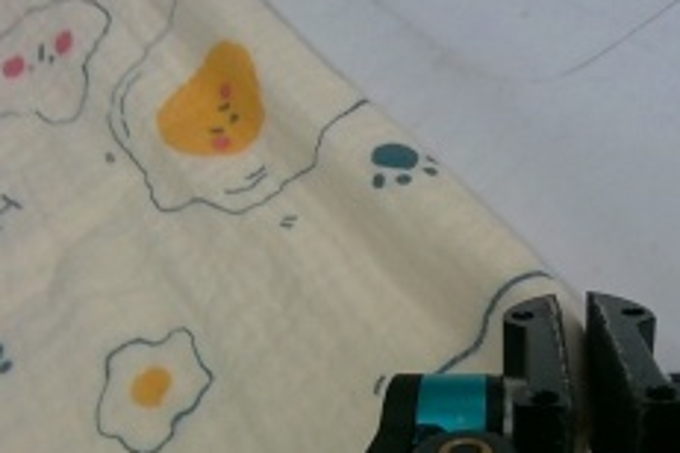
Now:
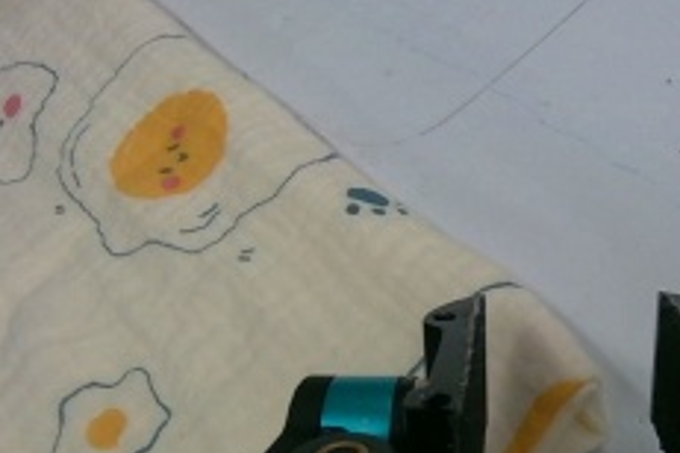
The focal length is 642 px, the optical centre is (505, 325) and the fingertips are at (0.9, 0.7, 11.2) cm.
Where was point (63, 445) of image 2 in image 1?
[108, 398]
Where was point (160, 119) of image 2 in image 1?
[210, 76]
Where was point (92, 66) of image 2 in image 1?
[147, 11]
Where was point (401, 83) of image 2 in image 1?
[538, 26]
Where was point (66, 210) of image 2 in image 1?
[116, 159]
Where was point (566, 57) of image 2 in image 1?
out of view
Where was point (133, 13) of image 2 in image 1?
out of view
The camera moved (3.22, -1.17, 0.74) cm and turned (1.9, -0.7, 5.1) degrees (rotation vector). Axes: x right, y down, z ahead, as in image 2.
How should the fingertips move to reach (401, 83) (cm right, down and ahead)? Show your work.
Same point in image 1: (538, 26)
Lens distortion: small
Corrected for the turn = (538, 26) rotated by (-1.9, 0.7, -5.1) degrees = (520, 49)
Shift in x = 520 - 401 = 119 px
Pixels from centre = 520 - 505 = 15 px
Depth = (focal length * move right - pixels from centre * move ahead) / shift = (642 * 3.22 - 15 * 0.74) / 119 = (2067.24 - 11.1) / 119 = 2056.14 / 119 = 17.3 cm
Right of the camera = (x - centre x) * depth / focal length = (401 - 505) * 17.3 / 642 = -2.8 cm
Down from the camera = (y - centre y) * depth / focal length = (83 - 325) * 17.3 / 642 = -6.5 cm
From the fingertips = (right, down, depth) - fingertips = (-2.8, -6.5, 17.3) - (0.9, 0.7, 11.2) = (-3.7, -7.2, 6.1) cm
Between the fingers? no
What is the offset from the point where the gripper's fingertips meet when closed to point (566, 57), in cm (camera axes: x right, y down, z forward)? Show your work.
Same point in image 1: out of view, so can't triangulate
Depth by eye: about 16.7 cm
Right of the camera = (x - centre x) * depth / focal length = (566 - 505) * 16.7 / 642 = 1.6 cm
Down from the camera = (y - centre y) * depth / focal length = (57 - 325) * 16.7 / 642 = -7.0 cm
From the fingertips = (right, down, depth) - fingertips = (1.6, -7.0, 16.7) - (0.9, 0.7, 11.2) = (0.7, -7.7, 5.5) cm
Between the fingers? no
